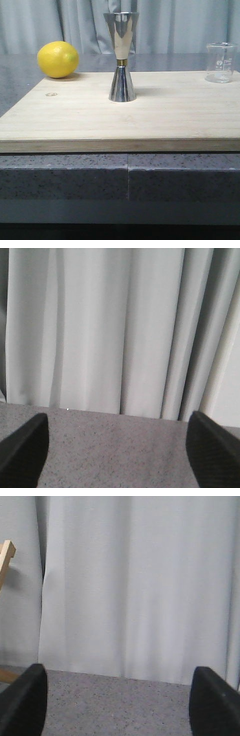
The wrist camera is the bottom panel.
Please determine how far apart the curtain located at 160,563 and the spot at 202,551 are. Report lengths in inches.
Approximately 3.4 in.
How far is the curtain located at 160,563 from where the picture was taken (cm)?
Approximately 59.1 cm.
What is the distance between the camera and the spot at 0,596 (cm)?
Approximately 61.4 cm.
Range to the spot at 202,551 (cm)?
Approximately 53.5 cm.
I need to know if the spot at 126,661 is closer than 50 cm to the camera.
No.
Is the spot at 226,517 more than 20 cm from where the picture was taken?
Yes.
